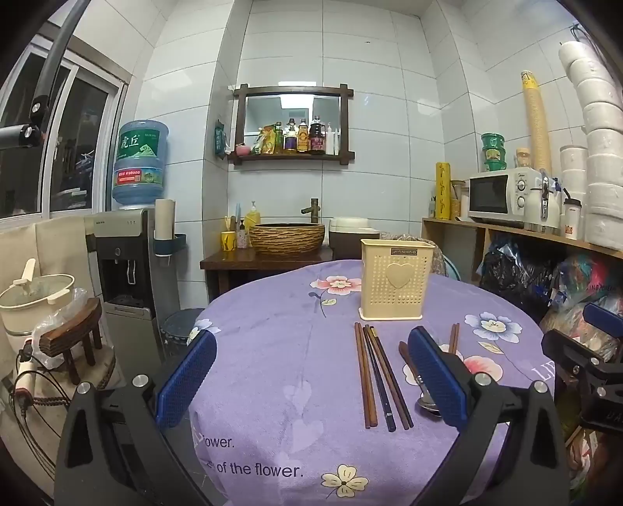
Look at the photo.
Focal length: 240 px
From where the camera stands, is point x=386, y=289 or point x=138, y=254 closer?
Point x=386, y=289.
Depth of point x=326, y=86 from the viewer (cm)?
129.0 cm.
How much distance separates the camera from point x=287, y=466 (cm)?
15.6 cm.
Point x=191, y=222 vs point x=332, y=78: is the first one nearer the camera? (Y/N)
Y.
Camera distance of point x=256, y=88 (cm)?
122.9 cm.
